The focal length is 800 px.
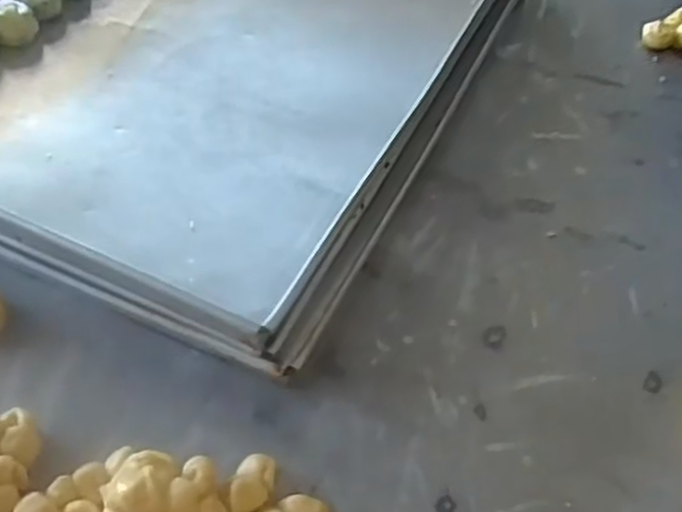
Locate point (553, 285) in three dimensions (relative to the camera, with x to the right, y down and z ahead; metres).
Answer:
(0.141, 0.022, 0.542)

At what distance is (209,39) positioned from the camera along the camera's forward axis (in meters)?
0.658

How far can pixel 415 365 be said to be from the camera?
1.642 ft

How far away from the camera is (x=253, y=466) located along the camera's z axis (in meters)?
0.432

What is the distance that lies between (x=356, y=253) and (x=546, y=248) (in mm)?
140

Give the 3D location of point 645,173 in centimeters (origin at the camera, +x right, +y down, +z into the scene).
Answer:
(22.4, -5.8, 61.4)

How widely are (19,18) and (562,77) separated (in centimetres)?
43.4

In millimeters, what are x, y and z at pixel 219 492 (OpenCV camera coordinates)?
(-67, 129, 422)

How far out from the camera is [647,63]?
0.706 meters

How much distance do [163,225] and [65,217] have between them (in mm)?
61

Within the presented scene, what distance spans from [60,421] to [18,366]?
2.15 inches

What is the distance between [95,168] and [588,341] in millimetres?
342

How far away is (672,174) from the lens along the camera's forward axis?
0.616 m

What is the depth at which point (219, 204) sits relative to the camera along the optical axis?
1.760ft

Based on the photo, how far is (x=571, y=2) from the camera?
763mm

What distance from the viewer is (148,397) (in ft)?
1.561

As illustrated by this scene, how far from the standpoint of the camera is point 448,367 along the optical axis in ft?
1.638

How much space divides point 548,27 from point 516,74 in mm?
76
